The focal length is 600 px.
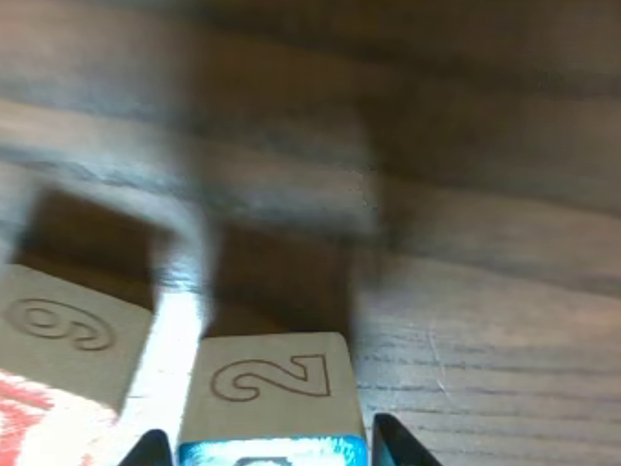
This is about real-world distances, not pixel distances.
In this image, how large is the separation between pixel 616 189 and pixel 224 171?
6.9cm

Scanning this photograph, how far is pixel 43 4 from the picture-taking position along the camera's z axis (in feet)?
0.301

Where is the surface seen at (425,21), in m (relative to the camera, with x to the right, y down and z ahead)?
(0.018, -0.034, 0.097)

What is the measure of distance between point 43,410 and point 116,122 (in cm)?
4.8

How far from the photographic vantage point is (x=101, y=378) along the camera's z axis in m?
0.090

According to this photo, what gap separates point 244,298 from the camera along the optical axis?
0.371 ft

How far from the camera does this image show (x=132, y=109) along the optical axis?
0.099 meters

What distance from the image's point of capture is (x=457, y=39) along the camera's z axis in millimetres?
99

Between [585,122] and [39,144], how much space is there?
93 mm

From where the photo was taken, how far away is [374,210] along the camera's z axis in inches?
4.26

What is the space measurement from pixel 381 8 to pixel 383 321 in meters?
0.057

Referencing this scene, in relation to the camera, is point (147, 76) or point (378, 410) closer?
point (147, 76)

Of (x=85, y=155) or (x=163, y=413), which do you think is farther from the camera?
(x=163, y=413)

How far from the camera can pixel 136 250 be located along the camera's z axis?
10.8cm

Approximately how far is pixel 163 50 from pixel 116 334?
0.049 m

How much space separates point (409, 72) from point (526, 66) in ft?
0.062

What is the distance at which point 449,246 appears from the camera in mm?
112

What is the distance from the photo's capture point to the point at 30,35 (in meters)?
0.093

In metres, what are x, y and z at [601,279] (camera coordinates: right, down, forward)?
(0.054, 0.009, 0.116)

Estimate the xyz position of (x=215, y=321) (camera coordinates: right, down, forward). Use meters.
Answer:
(-0.019, 0.017, 0.114)

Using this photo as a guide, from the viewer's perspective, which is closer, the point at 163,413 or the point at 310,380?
the point at 310,380
